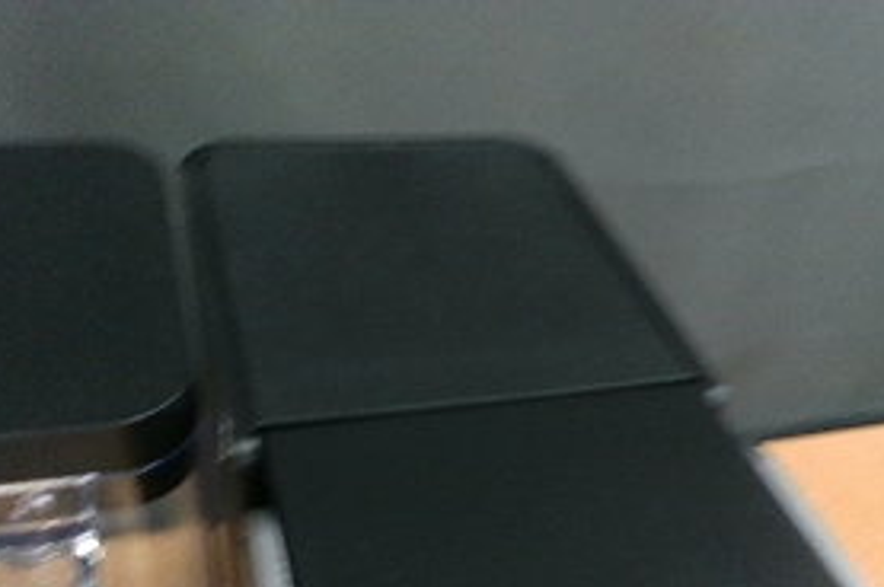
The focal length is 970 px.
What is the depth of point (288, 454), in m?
0.204
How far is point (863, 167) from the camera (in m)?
0.606
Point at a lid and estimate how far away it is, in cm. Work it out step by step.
Location: (406, 275)
Edge pixels: (210, 290), (609, 243)
Apparent span = sqrt((609 - 210)^2 + (290 - 243)^2) = 402 px
True span: about 11.3 cm
Distance from the camera = focal length * true span / apparent span = 970 * 11.3 / 402 = 27.3 cm
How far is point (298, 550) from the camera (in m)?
0.186
